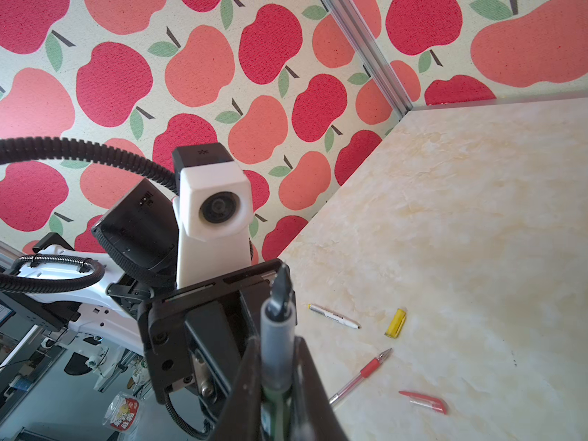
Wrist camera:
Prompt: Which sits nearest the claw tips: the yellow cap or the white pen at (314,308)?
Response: yellow cap

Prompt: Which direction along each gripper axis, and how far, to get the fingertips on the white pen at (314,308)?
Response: right 8.0 cm, down 29.6 cm, forward 30.4 cm

